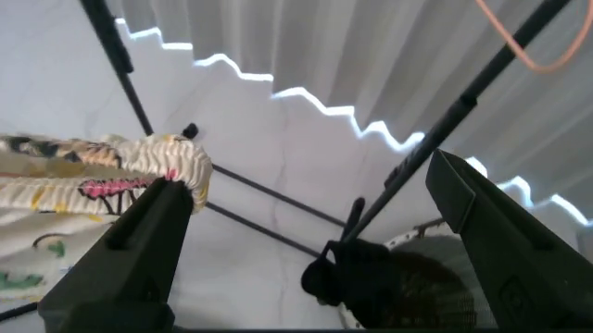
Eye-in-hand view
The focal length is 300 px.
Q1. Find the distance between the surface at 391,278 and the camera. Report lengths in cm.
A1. 55.7 centimeters

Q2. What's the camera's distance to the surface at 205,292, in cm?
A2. 92.9 centimeters

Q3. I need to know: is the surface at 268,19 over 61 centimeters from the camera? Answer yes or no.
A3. yes

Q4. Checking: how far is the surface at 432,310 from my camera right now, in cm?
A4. 92.8 centimeters

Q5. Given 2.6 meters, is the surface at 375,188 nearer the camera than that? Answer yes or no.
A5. yes

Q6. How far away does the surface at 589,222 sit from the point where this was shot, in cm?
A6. 123.8 centimeters

